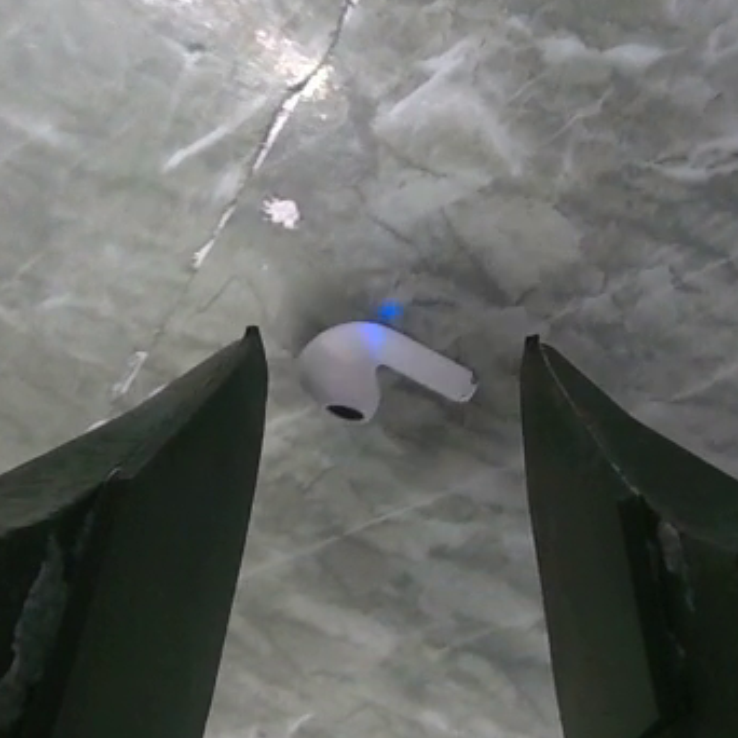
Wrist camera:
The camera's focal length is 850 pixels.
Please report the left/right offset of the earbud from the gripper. 0.9 centimeters to the left
